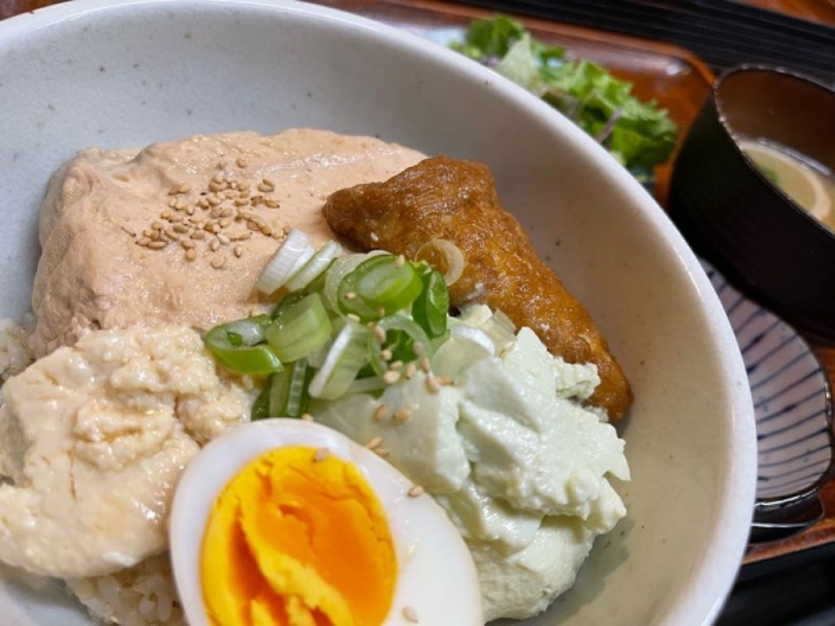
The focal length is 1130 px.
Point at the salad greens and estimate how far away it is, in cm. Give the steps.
Pixel: (576, 91)
Opposite edges: (471, 24), (671, 152)
Size in pixels = sqrt((671 - 471)^2 + (152 - 24)^2) = 237 px
True size: about 7.4 cm
Depth = focal length * true size / size in pixels = 1130 * 7.4 / 237 = 35.3 cm
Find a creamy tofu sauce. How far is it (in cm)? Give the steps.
Pixel: (185, 224)
Opposite edges: (35, 285), (416, 152)
Size in pixels = sqrt((416 - 35)^2 + (285 - 152)^2) = 404 px
True size: about 8.4 cm
Depth = focal length * true size / size in pixels = 1130 * 8.4 / 404 = 23.5 cm
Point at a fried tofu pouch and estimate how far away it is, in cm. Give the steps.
Pixel: (484, 253)
Opposite edges: (365, 184), (629, 390)
Size in pixels = sqrt((629 - 365)^2 + (390 - 184)^2) = 335 px
True size: about 7.0 cm
Depth = focal length * true size / size in pixels = 1130 * 7.0 / 335 = 23.6 cm
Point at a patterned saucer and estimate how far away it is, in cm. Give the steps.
Pixel: (782, 399)
Opposite edges: (704, 260), (807, 497)
Size in pixels = sqrt((807 - 704)^2 + (497 - 260)^2) = 258 px
True size: about 6.8 cm
Depth = focal length * true size / size in pixels = 1130 * 6.8 / 258 = 29.8 cm
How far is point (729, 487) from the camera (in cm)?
21.7
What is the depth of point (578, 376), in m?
0.231
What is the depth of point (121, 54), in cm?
25.3
